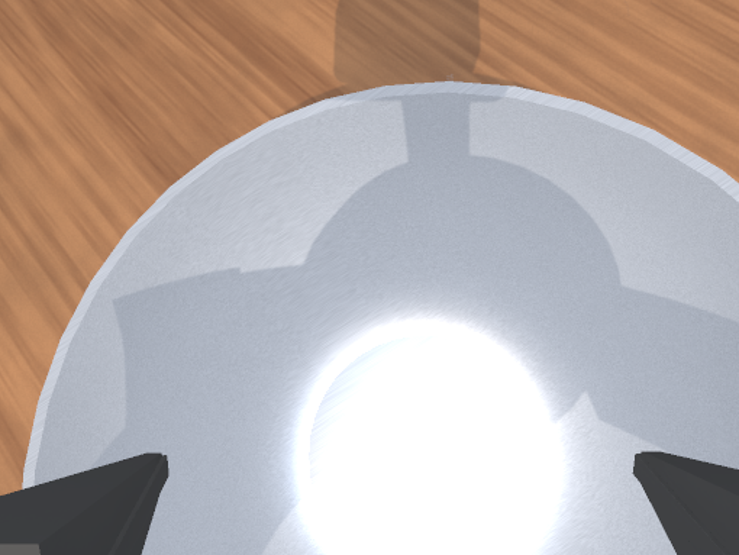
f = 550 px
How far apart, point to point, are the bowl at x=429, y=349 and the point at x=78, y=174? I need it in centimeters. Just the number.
15.7
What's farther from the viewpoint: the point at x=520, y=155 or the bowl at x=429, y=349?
bowl at x=429, y=349
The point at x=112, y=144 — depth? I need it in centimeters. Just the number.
21.7
